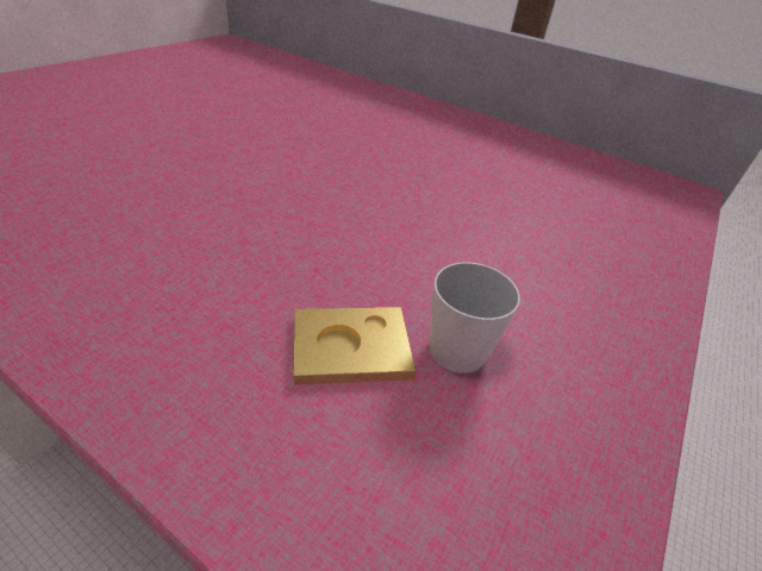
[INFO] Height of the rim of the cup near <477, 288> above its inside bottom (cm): 6.7 centimeters
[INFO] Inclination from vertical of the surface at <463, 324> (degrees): 4 deg
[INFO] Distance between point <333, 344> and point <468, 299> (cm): 12.1 centimeters
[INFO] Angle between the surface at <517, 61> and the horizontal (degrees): 90 deg
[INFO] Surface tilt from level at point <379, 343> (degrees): 0 deg
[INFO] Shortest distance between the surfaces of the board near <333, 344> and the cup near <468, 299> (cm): 1.8 centimeters
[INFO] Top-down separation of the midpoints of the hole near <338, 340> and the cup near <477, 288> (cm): 10.3 centimeters
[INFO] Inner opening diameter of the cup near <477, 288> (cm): 6.3 centimeters
